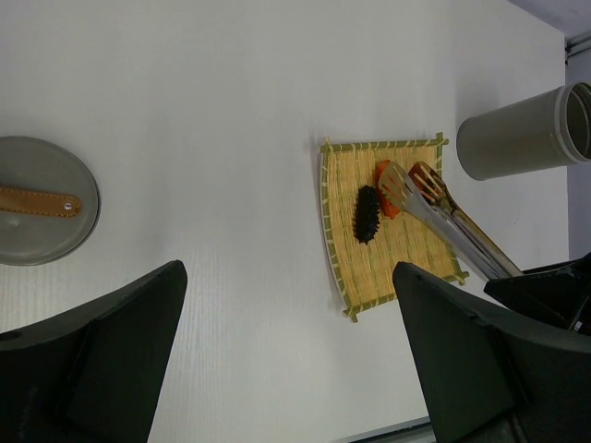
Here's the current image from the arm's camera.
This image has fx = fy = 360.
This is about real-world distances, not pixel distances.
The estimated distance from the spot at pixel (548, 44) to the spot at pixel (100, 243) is 87 centimetres.
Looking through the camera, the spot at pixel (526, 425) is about 7 centimetres away.
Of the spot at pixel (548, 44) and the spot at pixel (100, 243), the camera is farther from the spot at pixel (548, 44).
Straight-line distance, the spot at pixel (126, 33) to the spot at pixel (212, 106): 11 centimetres.
